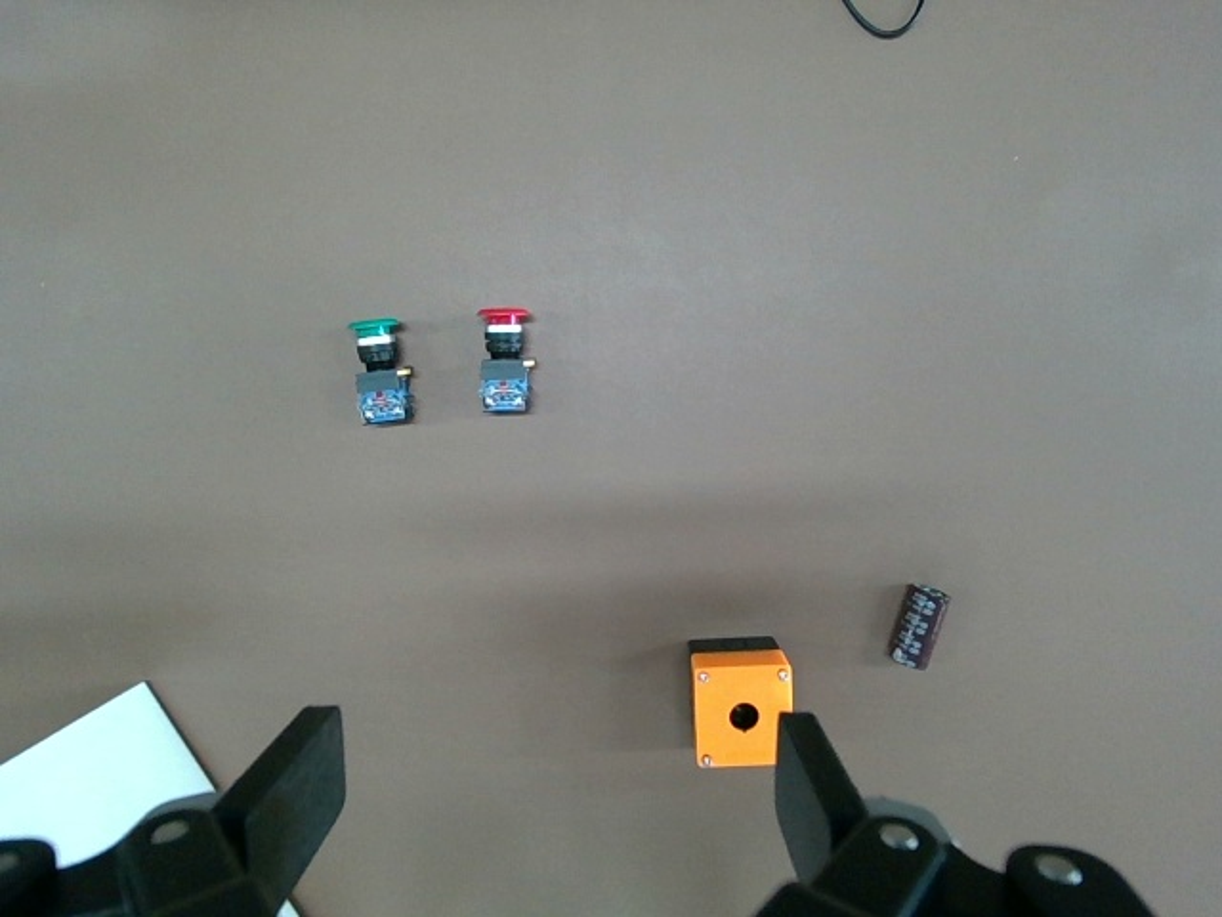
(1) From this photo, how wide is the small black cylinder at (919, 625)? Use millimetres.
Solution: Approx. 34 millimetres.
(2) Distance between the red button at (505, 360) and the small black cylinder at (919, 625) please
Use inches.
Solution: Approx. 15.0 inches.
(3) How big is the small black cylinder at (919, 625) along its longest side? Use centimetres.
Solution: Approx. 6.7 centimetres.
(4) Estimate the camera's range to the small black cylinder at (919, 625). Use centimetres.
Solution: Approx. 57.7 centimetres.
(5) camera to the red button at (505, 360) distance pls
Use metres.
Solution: Approx. 0.556 metres.
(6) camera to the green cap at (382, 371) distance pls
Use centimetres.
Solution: Approx. 55.9 centimetres.
